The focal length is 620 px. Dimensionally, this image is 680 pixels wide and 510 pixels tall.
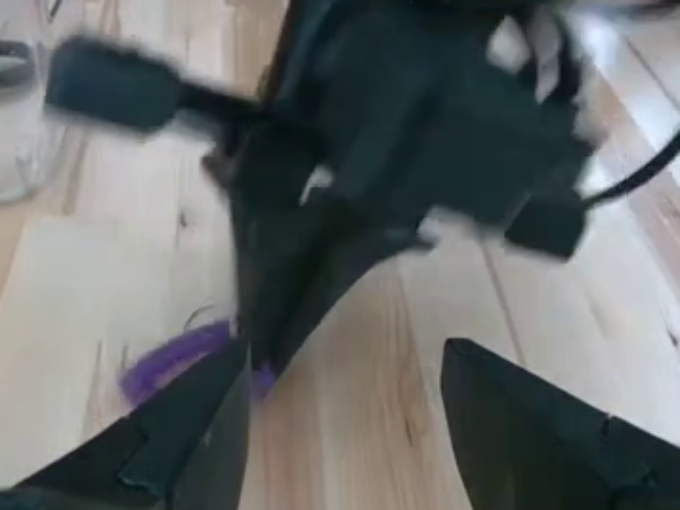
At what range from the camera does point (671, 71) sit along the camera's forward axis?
47.2 cm

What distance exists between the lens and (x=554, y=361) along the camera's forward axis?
276 mm

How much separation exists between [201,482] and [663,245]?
1.081ft

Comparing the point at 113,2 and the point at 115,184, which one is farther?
the point at 113,2

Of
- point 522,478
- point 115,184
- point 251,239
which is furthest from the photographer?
point 115,184

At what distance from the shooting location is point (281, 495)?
218 mm

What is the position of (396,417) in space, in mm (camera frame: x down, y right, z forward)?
(64, 22, 246)

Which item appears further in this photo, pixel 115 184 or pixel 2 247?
pixel 115 184

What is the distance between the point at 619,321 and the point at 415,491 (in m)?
0.136

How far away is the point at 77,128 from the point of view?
337 mm

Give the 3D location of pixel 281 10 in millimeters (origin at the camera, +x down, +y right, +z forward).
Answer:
(-182, -44, 459)

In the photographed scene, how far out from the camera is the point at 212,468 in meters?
0.075

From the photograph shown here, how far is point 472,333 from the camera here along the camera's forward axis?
280mm

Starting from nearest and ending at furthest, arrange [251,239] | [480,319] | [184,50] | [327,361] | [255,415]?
[251,239] → [255,415] → [327,361] → [480,319] → [184,50]

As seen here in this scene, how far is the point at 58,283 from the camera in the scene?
26.4cm

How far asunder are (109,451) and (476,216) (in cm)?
12.2

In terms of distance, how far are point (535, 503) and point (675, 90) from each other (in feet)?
1.496

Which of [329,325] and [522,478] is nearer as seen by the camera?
[522,478]

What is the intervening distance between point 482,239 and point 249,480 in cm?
17.1

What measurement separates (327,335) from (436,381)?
49mm

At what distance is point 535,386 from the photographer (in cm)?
8.7

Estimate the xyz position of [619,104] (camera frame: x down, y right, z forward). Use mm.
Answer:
(-102, 188, 431)

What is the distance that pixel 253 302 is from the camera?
21.7 cm
